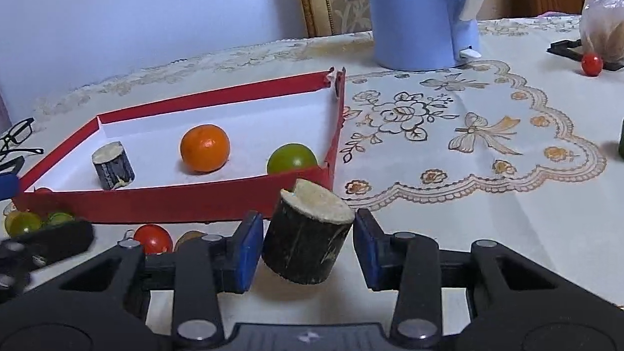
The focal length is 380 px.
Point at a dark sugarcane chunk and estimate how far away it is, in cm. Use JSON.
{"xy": [113, 165], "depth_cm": 30.3}
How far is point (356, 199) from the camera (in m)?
0.242
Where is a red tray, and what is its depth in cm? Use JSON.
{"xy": [192, 197], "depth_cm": 23.4}
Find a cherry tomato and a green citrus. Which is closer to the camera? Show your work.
Cherry tomato: at (153, 238), depth ≈ 21.2 cm
Green citrus: at (292, 158), depth ≈ 24.8 cm
Depths: 21.2 < 24.8
Closer: cherry tomato
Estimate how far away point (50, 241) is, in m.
0.139
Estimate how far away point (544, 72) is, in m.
0.367
